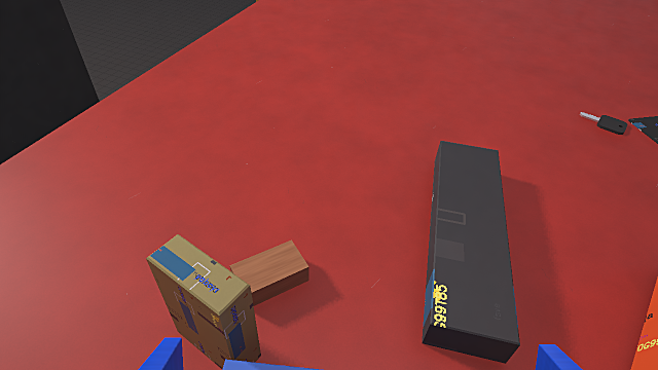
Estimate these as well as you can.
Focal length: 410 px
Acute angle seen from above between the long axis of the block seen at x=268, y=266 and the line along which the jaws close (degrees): 31
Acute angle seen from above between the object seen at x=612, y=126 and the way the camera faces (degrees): 54
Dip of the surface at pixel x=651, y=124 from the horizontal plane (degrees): 0
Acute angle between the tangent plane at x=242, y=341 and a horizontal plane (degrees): 90
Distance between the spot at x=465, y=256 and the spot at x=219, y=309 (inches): 6.1
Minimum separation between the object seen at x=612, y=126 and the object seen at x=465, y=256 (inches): 5.9
